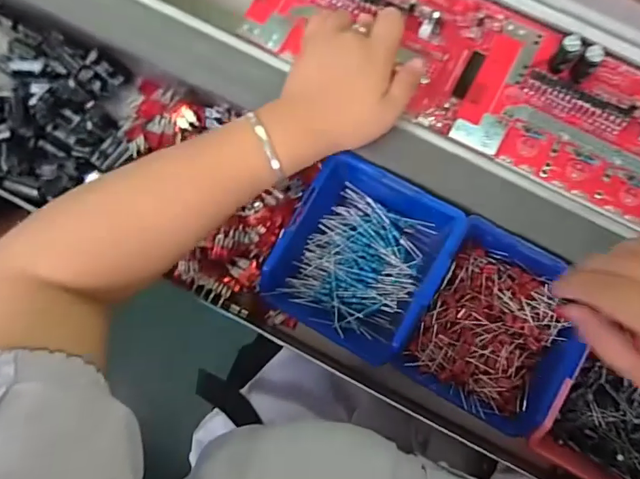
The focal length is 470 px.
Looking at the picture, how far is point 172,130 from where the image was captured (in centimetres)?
43.0

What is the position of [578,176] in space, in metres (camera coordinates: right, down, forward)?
(0.210, -0.051, 0.360)

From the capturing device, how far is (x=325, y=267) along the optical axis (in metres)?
0.392

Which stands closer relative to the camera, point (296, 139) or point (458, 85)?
point (296, 139)

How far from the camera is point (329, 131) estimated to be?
1.071 feet

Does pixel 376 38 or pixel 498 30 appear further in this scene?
pixel 498 30

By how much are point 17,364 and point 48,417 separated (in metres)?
0.045

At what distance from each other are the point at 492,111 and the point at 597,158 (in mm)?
93

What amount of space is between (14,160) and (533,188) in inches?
16.94

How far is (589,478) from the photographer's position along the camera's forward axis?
327mm

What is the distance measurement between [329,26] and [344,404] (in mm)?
312

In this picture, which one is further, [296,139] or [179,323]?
[179,323]

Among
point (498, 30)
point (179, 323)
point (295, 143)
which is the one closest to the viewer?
point (295, 143)

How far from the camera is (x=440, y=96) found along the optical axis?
1.258 feet

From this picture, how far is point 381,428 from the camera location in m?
0.393

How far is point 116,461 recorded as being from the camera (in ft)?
0.696

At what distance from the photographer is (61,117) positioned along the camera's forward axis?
45.7cm

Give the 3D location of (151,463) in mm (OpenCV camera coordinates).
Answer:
(-170, 230, 488)

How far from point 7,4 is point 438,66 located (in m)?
0.410

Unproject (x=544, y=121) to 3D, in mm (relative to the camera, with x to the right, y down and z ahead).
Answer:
(185, -97, 371)

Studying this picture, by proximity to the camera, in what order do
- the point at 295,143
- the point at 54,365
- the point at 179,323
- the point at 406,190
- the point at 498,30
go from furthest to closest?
the point at 179,323, the point at 498,30, the point at 406,190, the point at 295,143, the point at 54,365

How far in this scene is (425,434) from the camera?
15.41 inches

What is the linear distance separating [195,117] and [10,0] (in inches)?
8.73
